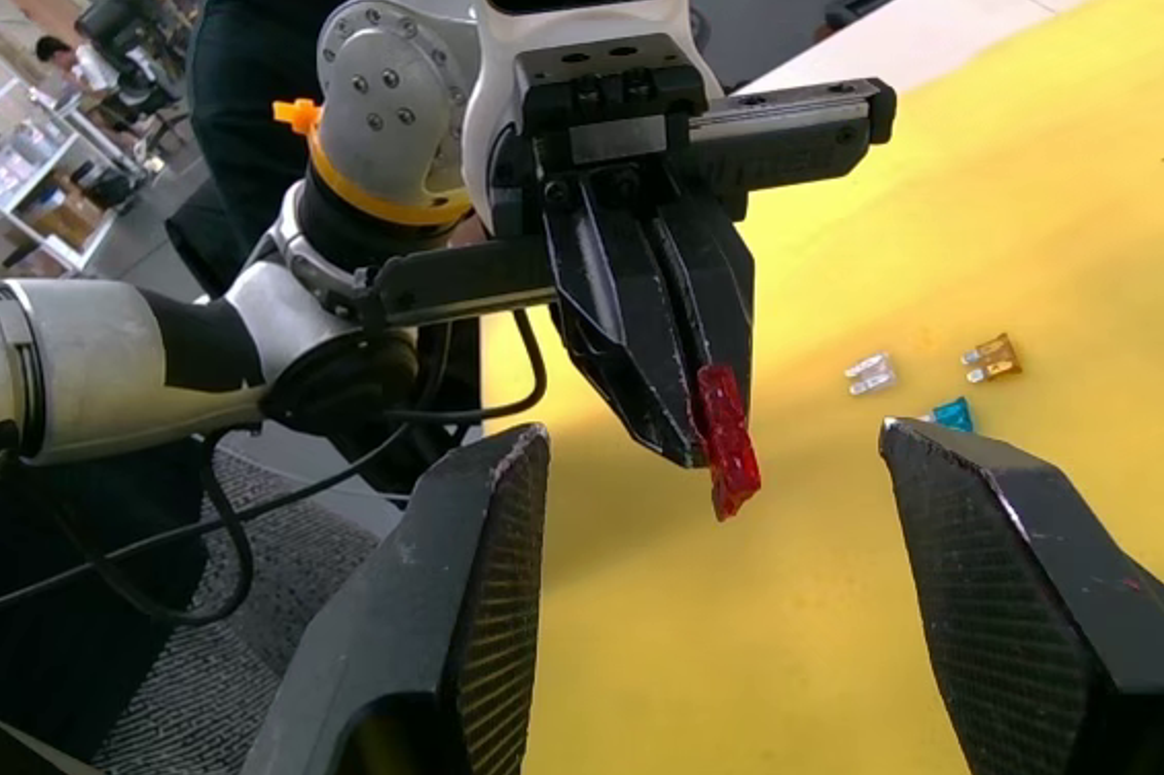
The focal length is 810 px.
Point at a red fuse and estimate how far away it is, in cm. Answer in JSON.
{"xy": [722, 440], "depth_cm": 11.8}
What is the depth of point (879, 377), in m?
0.342
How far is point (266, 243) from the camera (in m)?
0.336
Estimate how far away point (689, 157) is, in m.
0.165
